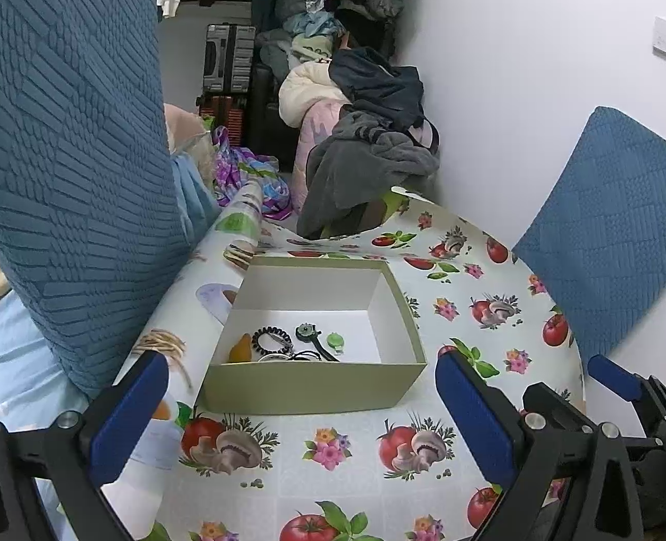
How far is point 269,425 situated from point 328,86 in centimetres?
122.8

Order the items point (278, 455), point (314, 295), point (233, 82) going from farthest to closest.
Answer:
1. point (233, 82)
2. point (314, 295)
3. point (278, 455)

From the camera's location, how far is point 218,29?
3.808ft

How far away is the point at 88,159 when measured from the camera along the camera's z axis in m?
0.211

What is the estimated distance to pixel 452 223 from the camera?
2.561 ft

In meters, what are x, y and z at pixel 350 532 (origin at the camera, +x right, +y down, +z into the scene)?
(0.029, 0.293, 0.264)

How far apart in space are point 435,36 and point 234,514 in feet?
5.234

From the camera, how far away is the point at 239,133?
62.15 inches

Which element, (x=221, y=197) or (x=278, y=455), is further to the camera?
(x=221, y=197)

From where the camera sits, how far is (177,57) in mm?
1601

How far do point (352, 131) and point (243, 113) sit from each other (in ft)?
2.934

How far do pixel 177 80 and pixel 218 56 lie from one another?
0.715 m

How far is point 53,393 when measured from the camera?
18.6 centimetres

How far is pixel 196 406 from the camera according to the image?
13.06 inches

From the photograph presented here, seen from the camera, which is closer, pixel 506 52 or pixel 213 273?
pixel 213 273

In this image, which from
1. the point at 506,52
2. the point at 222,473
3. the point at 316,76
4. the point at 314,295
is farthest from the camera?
the point at 316,76

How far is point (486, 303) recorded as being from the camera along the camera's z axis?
1.981ft

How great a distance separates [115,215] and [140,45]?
21.7cm

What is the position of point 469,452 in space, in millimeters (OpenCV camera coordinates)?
(197, 255, 363)

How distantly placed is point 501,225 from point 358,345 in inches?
24.26

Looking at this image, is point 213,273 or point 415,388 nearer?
point 213,273

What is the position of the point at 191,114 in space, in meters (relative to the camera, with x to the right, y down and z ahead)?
(-0.294, -0.334, 0.568)

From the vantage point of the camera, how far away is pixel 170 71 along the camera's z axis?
165.8cm
